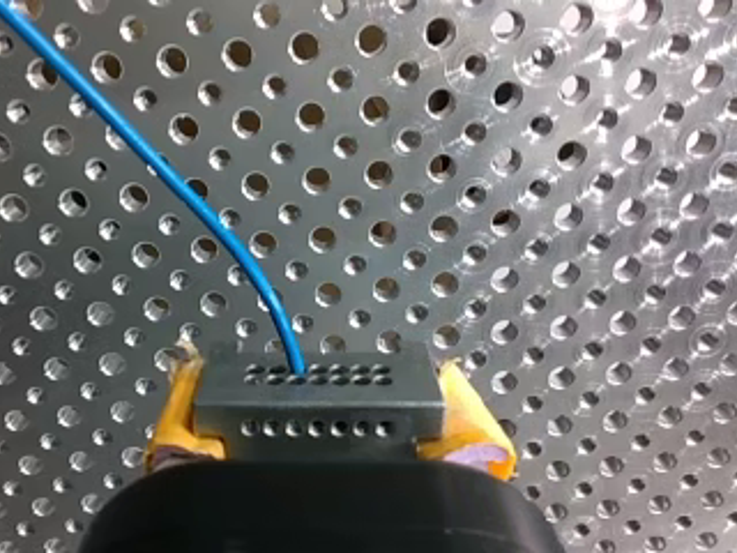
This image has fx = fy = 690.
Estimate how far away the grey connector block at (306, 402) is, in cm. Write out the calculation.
Real size ≈ 4.0 cm
Edge pixels: (196, 402), (441, 402)
Size in the image = 441 - 196 = 245 px
Depth = focal length * real size / size in the image = 690 * 4.0 / 245 = 11.3 cm
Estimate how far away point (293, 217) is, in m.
0.230
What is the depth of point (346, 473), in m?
0.082
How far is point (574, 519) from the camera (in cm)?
27.4
